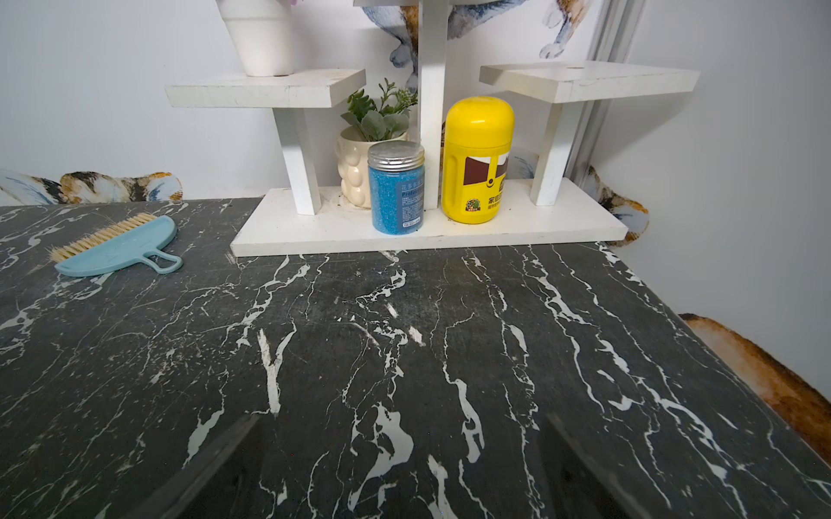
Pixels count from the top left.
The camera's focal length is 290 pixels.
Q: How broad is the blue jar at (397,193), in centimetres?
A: Around 6.1cm, I'd say.
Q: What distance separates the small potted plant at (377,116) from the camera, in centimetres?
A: Estimated at 34.3cm.
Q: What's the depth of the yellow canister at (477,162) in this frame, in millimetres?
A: Estimated at 308mm.
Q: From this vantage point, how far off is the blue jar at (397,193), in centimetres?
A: I'd estimate 31.3cm.
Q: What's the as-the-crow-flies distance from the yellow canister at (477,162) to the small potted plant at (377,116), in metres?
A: 0.131m
